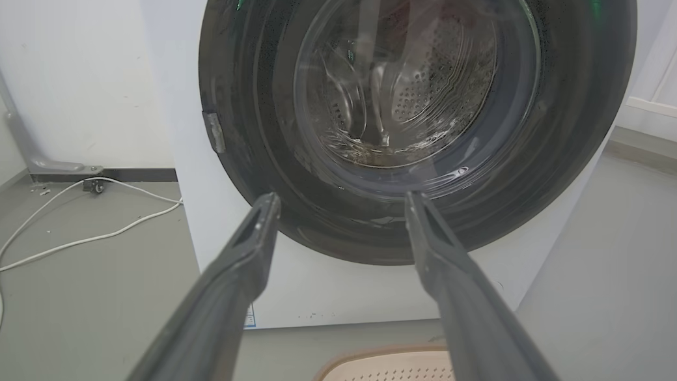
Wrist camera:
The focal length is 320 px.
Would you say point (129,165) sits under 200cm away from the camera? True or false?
True.

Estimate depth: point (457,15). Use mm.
367mm.

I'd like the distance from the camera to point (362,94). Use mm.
434mm.

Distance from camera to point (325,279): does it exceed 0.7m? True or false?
False.

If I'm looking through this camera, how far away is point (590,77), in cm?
36cm.

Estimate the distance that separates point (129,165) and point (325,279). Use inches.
36in.

